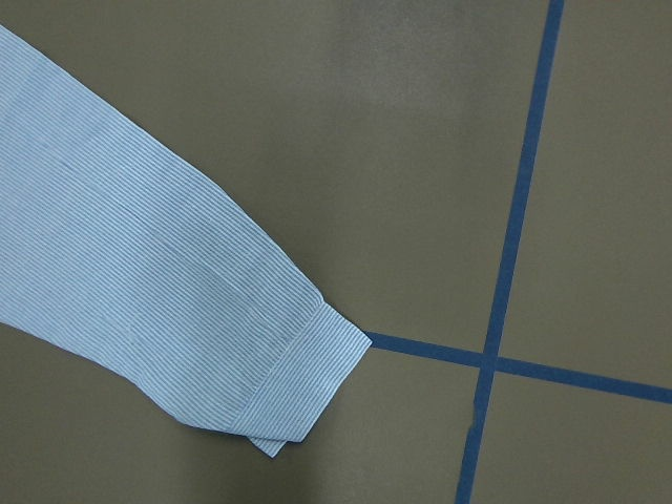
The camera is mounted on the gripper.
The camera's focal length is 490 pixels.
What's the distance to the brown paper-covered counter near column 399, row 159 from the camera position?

12.9 inches

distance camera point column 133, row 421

13.1 inches

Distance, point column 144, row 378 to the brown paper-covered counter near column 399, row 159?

8.9 inches

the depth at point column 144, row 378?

12.9 inches

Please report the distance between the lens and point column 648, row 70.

12.8 inches

